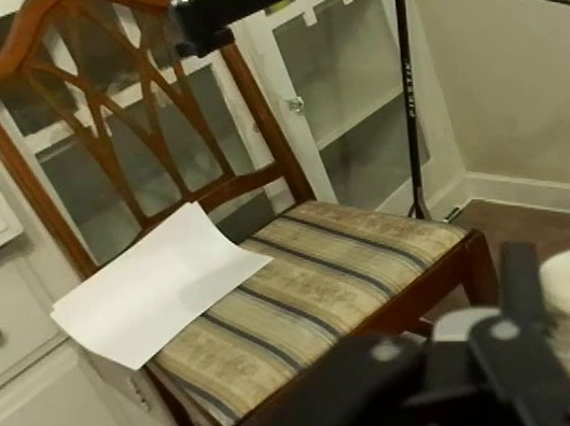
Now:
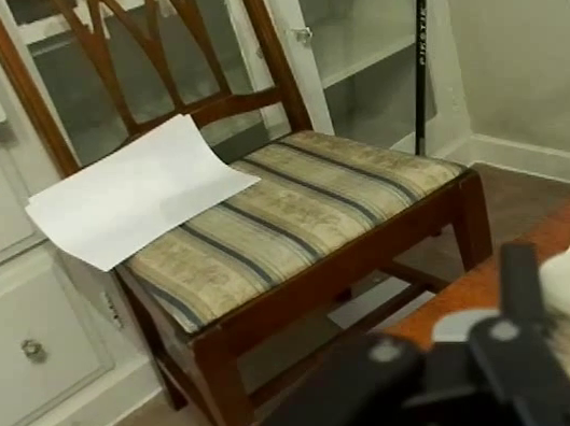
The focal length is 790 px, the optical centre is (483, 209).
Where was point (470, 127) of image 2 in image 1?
[463, 166]
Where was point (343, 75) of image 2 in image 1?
[336, 134]
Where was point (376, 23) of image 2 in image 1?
[362, 75]
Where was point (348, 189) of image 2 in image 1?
[359, 263]
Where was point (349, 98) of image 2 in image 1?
[342, 147]
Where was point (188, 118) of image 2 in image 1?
[195, 205]
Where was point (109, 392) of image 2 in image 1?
out of view
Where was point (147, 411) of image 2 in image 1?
out of view
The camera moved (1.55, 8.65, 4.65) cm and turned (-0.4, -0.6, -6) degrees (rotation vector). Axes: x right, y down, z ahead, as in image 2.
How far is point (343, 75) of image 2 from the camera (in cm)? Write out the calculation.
In image 1: (336, 134)
Lens distortion: small
Without the rotation = (336, 134) rotated by (0.4, 0.6, 6) degrees = (353, 114)
Disparity in y = 114 - 75 = 39 px
Pixels from centre = 114 - 209 = -95 px
Depth = (focal length × move down - pixels from centre × move ahead) / disparity = (790 × 8.65 - (-95) × 4.65) / 39 = (6833.5 - (-441.75)) / 39 = 7275.25 / 39 = 186.5 cm
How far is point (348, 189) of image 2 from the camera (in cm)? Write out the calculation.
In image 1: (359, 263)
Lens distortion: small
Without the rotation = (359, 263) rotated by (0.4, 0.6, 6) degrees = (363, 245)
Disparity in y = 245 - 189 = 56 px
Pixels from centre = 245 - 209 = 36 px
Depth = (focal length × move down - pixels from centre × move ahead) / disparity = (790 × 8.65 - 36 × 4.65) / 56 = (6833.5 - 167.4) / 56 = 6666.1 / 56 = 119.0 cm
